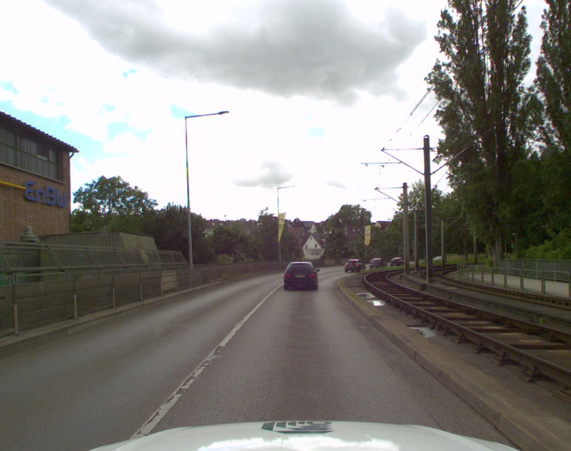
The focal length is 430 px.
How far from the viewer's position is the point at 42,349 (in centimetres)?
747

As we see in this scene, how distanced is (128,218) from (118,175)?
5.59 meters

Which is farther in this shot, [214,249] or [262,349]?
[214,249]

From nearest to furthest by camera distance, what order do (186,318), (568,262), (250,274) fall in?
(186,318), (568,262), (250,274)

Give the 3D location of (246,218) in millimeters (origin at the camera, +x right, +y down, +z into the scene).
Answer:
(-5881, -856, 64539)

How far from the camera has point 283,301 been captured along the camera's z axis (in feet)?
52.8

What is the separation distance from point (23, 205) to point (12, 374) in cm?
2045

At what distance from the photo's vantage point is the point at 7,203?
21932 mm

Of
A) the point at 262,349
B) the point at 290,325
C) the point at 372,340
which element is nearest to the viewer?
the point at 262,349

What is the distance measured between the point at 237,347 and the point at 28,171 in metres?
21.9

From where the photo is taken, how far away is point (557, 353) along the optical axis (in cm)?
607

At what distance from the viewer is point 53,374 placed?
5.84 m

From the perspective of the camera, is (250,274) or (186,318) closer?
(186,318)

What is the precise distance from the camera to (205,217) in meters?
51.6

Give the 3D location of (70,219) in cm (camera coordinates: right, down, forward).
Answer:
(-1361, -31, 2736)

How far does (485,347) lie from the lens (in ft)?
20.6

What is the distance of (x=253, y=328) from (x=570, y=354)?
6.05m

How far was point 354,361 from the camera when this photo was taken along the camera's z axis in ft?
20.9

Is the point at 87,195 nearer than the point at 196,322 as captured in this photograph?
No

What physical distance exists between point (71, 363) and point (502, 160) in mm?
42945

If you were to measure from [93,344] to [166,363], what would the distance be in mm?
2496

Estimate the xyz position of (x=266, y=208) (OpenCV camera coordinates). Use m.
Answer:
(-2.90, -2.41, 65.13)

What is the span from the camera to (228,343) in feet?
25.5
